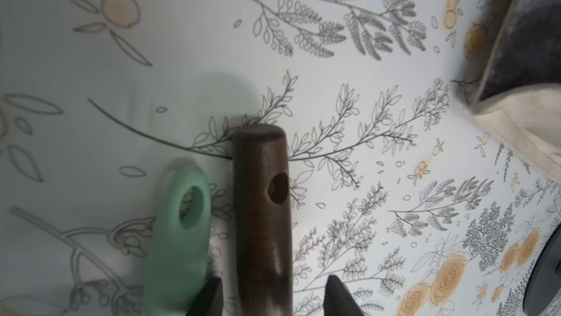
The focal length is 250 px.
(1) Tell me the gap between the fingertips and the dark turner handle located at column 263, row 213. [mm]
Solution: 35
